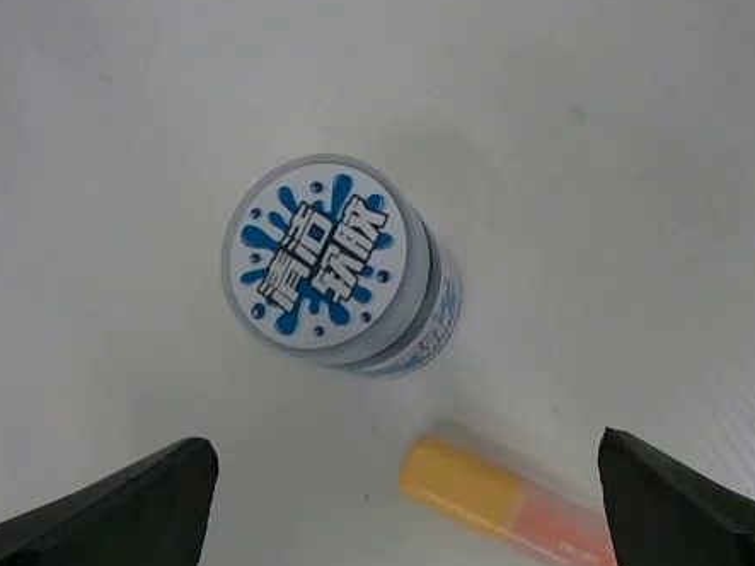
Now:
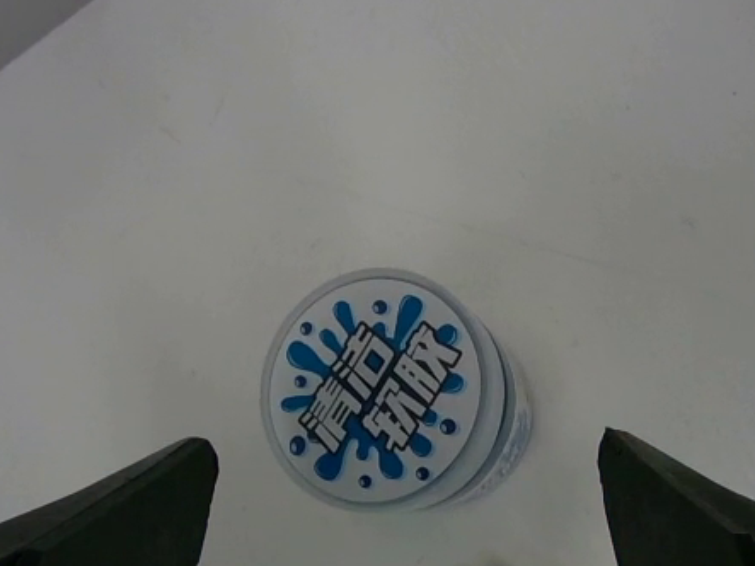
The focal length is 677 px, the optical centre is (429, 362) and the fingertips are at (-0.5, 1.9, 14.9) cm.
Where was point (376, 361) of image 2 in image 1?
[318, 232]
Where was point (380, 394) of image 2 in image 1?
[324, 259]
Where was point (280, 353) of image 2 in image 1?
[235, 237]
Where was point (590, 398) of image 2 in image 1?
[508, 270]
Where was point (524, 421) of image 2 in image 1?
[452, 289]
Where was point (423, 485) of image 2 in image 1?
[367, 326]
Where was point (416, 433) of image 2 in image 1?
[357, 286]
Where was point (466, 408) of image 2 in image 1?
[396, 259]
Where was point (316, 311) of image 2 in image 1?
[262, 197]
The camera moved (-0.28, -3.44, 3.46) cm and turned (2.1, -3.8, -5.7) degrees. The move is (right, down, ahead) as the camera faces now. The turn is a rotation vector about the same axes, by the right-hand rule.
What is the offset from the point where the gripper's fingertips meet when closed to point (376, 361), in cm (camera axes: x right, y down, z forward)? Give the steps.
Same point in image 1: (318, 232)
Lens distortion: small
Without the rotation = (318, 232) rotated by (-2.1, 3.8, 5.7) degrees = (376, 250)
Parallax in y = 250 − 361 = -111 px
Pixels from centre = 250 − 362 = -112 px
Depth = (focal length × move down − pixels from centre × move ahead) ÷ parallax = (677 × (-3.44) − (-112) × 3.46) ÷ (-111) = (-2328.88 − (-387.52)) ÷ (-111) = -1941.36 ÷ (-111) = 17.5 cm
Right of the camera = (x − centre x) × depth ÷ focal length = (376 − 429) × 17.5 ÷ 677 = -1.4 cm
Down from the camera = (y − centre y) × depth ÷ focal length = (361 − 362) × 17.5 ÷ 677 = 0.0 cm
From the fingertips = (right, down, depth) − fingertips = (-1.4, 0.0, 17.5) − (-0.5, 1.9, 14.9) = (-0.9, -1.9, 2.6) cm
Between the fingers? no
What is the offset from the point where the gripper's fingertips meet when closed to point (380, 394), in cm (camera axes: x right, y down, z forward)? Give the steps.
Same point in image 1: (324, 259)
Lens distortion: small
Without the rotation = (324, 259) rotated by (-2.1, 3.8, 5.7) degrees = (379, 277)
Parallax in y = 277 − 394 = -117 px
Pixels from centre = 277 − 362 = -85 px
Depth = (focal length × move down − pixels from centre × move ahead) ÷ parallax = (677 × (-3.44) − (-85) × 3.46) ÷ (-117) = (-2328.88 − (-294.1)) ÷ (-117) = -2034.78 ÷ (-117) = 17.4 cm
Right of the camera = (x − centre x) × depth ÷ focal length = (380 − 429) × 17.4 ÷ 677 = -1.3 cm
Down from the camera = (y − centre y) × depth ÷ focal length = (394 − 362) × 17.4 ÷ 677 = 0.8 cm
From the fingertips = (right, down, depth) − fingertips = (-1.3, 0.8, 17.4) − (-0.5, 1.9, 14.9) = (-0.8, -1.1, 2.5) cm
Between the fingers? no
